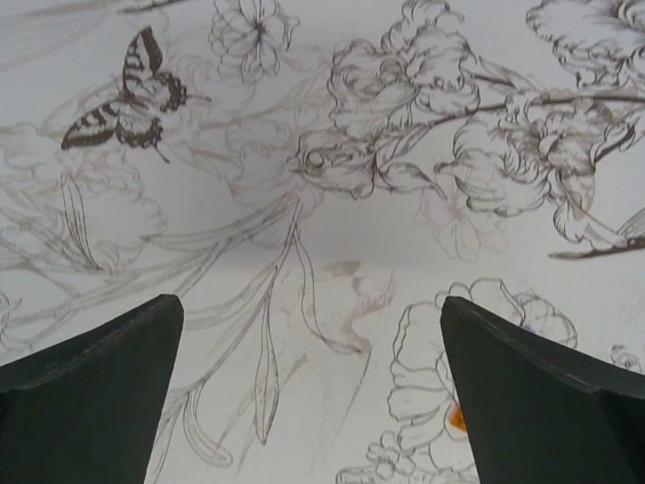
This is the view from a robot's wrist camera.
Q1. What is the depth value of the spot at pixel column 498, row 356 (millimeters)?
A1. Approximately 103 mm.

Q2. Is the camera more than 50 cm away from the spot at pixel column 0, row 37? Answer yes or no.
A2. No.

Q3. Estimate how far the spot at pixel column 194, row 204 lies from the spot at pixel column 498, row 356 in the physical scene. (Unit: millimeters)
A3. Approximately 200 mm.

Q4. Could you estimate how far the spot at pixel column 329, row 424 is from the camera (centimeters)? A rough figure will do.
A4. Approximately 24 cm.

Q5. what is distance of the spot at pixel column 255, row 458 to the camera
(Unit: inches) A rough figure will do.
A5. Approximately 9 in.

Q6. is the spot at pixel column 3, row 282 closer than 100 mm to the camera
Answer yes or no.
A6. No.

